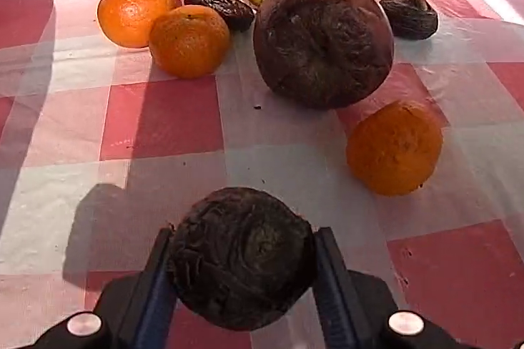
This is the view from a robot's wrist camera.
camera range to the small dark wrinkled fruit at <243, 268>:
10.1 centimetres
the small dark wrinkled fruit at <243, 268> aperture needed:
3.5 centimetres
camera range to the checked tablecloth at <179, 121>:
20.7 centimetres
